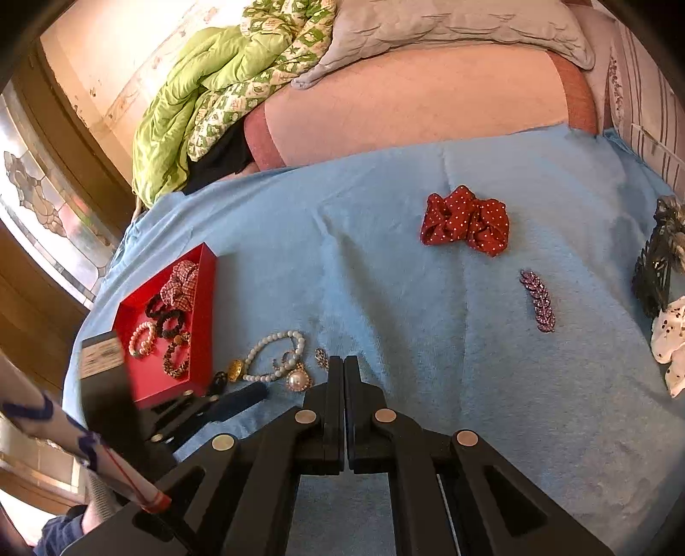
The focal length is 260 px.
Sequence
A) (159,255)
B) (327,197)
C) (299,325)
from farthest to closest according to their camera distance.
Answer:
(159,255) > (327,197) > (299,325)

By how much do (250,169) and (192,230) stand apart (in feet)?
0.797

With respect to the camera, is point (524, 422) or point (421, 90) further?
point (421, 90)

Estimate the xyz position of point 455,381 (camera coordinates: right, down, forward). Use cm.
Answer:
(8.5, 6.3, 17.0)

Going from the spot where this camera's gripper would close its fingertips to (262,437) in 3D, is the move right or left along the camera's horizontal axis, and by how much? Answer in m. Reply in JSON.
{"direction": "left", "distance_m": 0.024}

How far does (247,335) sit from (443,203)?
248 mm

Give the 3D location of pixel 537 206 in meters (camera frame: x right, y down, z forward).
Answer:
(0.231, -0.103, 0.226)

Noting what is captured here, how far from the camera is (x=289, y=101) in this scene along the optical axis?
433mm

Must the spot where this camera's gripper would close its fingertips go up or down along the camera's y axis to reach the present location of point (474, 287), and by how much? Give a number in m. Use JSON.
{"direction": "up", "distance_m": 0.043}

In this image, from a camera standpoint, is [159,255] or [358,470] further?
[159,255]

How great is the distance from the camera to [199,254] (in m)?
0.376

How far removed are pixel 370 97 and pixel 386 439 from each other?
52.4 cm

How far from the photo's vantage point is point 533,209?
22.7cm

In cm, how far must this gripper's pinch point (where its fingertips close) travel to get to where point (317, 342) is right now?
10.7

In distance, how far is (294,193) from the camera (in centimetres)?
42.3

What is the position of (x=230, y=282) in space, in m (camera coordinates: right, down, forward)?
(-0.147, -0.017, 0.338)

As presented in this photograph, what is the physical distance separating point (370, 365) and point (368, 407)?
0.384ft

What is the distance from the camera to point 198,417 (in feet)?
0.549

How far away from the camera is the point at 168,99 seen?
17.33 inches

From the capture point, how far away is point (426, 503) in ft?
0.142

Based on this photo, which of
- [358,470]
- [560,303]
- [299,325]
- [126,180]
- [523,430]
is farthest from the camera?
[126,180]

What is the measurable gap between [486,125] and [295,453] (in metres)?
0.547

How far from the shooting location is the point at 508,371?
15.7 centimetres

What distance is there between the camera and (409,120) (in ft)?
1.305

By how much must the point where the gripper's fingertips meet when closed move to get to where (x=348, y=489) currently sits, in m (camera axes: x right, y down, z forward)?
(0.007, 0.100, 0.018)

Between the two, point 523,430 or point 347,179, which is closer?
point 523,430
